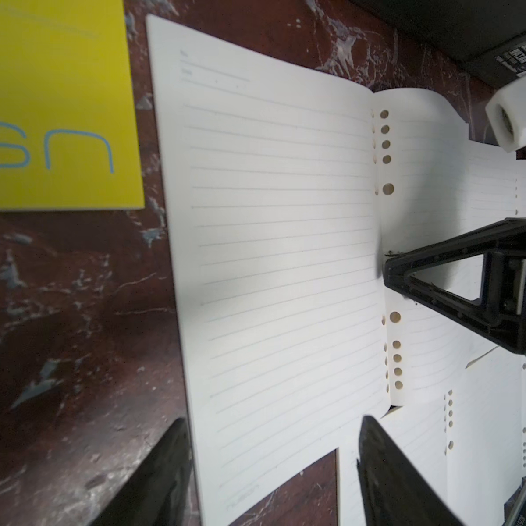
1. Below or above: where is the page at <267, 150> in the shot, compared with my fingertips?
above
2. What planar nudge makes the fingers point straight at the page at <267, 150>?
3 millimeters to the left, then 67 millimeters up
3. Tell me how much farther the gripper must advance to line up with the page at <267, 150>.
99 millimeters
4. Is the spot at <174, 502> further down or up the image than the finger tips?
down
